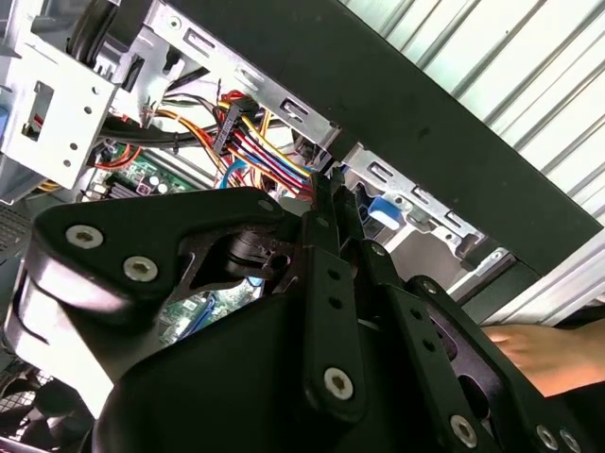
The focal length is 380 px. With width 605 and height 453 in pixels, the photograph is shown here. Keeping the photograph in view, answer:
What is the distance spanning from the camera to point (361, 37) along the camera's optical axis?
5.40 inches

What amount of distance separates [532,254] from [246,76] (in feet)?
0.524

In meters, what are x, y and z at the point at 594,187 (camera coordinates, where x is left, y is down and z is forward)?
(-0.282, -0.036, 0.356)

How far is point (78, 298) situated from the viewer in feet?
0.219

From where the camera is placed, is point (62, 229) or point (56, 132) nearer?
point (62, 229)

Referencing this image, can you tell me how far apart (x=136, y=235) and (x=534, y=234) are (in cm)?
17.9

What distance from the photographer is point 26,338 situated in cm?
7.6

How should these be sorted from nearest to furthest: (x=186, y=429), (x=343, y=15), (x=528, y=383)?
(x=186, y=429) → (x=528, y=383) → (x=343, y=15)

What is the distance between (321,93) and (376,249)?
0.066 m

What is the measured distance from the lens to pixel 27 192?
0.212m

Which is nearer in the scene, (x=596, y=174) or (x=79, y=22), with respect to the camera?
(x=79, y=22)

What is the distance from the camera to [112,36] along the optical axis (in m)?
0.141

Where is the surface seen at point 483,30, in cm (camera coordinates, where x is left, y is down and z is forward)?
(-14.4, -15.3, 29.2)

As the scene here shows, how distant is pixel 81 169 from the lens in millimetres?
180

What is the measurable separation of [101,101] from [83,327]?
0.418 feet

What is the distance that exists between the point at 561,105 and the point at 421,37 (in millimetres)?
141

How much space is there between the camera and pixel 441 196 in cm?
17.0

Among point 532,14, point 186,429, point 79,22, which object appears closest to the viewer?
point 186,429

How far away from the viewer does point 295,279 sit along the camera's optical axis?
0.098 m

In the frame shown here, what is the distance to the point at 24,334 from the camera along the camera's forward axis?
7.6 cm

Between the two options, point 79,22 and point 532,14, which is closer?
point 79,22

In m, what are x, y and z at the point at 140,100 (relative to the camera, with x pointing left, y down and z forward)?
(0.113, -0.087, 0.261)
